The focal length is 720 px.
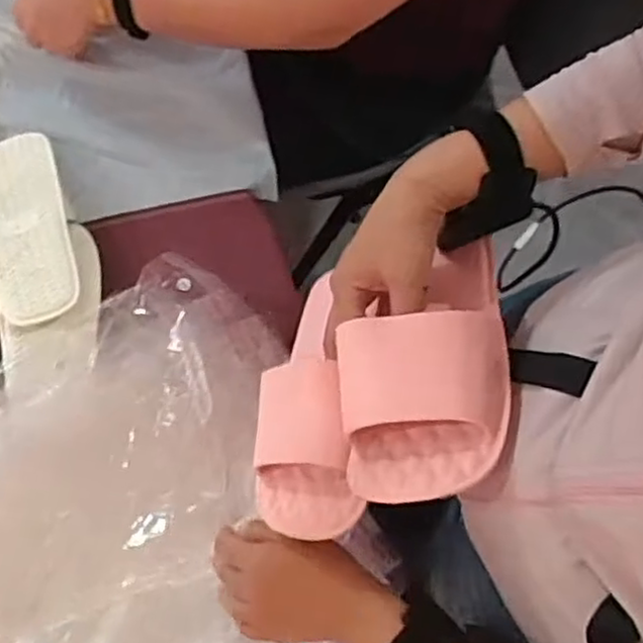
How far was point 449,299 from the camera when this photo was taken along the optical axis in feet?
1.70

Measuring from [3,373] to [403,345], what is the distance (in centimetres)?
36.5

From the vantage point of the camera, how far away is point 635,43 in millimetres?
448

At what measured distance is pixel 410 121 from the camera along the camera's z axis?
36.11 inches

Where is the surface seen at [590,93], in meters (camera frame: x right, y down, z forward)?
(0.156, -0.134, 0.445)

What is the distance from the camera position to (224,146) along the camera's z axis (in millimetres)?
756

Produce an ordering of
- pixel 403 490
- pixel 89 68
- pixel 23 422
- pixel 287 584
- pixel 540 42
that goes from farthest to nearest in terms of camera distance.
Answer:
1. pixel 540 42
2. pixel 89 68
3. pixel 23 422
4. pixel 287 584
5. pixel 403 490

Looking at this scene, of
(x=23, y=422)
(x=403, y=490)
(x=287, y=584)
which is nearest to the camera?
(x=403, y=490)

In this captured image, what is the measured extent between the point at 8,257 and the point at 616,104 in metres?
0.50

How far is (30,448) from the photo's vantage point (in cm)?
59.9

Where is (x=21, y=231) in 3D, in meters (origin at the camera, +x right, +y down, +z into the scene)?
(-0.282, -0.085, 0.647)

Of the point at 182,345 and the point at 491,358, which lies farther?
the point at 182,345

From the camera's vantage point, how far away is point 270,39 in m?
0.65

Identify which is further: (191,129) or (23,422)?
(191,129)

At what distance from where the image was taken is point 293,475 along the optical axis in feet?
1.72

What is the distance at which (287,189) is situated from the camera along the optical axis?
934 mm

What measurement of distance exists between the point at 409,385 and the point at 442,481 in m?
0.06

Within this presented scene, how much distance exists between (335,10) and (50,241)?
12.84 inches

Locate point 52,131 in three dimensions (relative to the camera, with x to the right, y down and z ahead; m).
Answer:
(-0.283, -0.200, 0.727)

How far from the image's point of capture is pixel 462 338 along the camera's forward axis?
46.0 cm

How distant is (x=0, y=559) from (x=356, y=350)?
0.36m

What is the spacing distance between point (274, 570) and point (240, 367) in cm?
19.8

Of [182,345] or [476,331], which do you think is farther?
[182,345]
